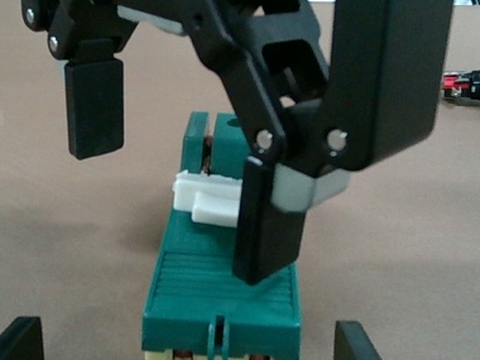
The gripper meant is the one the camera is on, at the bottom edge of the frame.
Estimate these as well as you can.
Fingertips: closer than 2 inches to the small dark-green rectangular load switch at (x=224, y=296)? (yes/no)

yes

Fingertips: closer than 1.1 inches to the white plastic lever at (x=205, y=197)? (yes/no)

no

